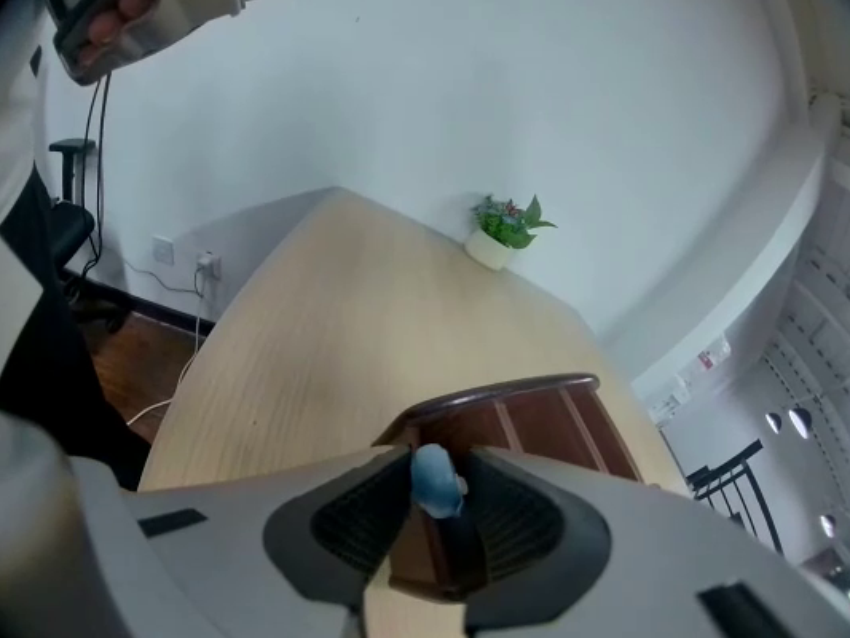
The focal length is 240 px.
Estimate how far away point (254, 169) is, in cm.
45.7
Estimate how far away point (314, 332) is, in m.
0.211
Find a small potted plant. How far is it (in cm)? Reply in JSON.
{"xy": [504, 227], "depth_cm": 58.8}
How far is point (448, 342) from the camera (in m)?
0.316
